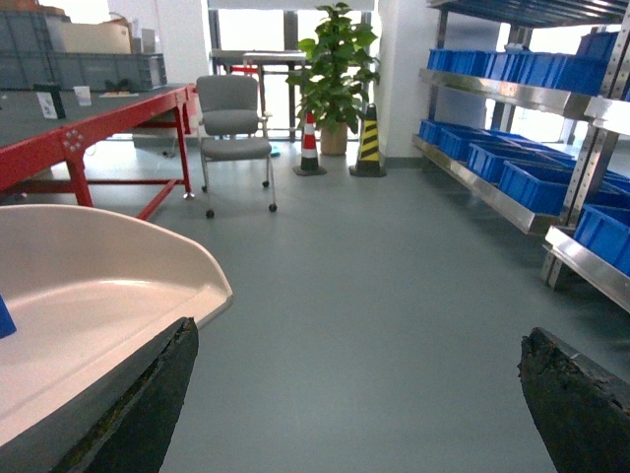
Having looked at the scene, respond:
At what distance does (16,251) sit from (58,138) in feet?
4.823

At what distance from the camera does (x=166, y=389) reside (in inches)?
3.27

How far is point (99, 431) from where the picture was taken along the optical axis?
0.064 metres

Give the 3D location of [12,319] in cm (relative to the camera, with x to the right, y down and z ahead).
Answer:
(-19.8, 4.8, 24.6)

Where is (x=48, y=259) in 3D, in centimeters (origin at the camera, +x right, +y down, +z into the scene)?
(-19.0, 1.0, 26.7)

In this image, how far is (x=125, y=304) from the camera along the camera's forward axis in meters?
0.258

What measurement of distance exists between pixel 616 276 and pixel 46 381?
1757 millimetres

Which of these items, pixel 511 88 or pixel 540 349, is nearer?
pixel 540 349

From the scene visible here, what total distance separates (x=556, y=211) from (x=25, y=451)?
7.594ft

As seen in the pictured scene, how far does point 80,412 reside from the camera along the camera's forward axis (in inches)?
2.61

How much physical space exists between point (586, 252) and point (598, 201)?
13.74 inches

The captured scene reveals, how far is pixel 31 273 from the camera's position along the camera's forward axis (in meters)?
0.262

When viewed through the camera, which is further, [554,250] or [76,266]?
[554,250]

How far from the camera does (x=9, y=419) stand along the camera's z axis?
0.600 feet

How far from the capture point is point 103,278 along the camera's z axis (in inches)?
10.94

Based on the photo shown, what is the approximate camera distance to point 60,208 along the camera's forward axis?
0.290 meters

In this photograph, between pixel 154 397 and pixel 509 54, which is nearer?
pixel 154 397
